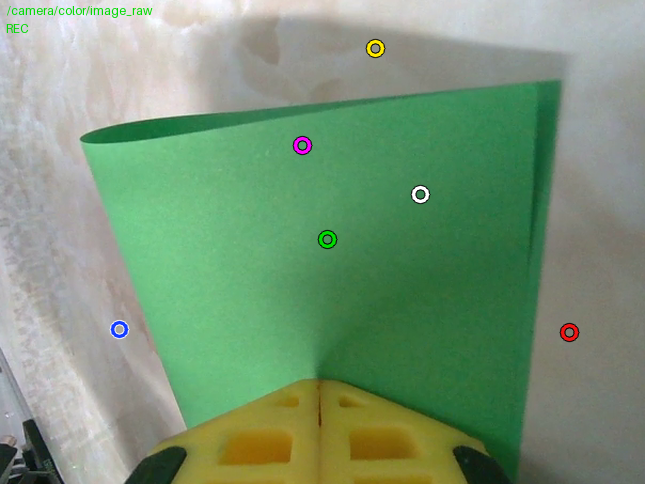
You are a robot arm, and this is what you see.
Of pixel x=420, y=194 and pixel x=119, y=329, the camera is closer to pixel x=420, y=194.
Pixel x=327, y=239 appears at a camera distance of 0.074 metres.
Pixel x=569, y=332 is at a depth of 0.057 metres.
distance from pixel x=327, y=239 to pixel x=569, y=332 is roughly 0.039 metres
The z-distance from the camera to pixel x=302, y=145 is 0.070 metres.
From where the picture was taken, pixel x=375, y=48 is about 0.070 metres away.
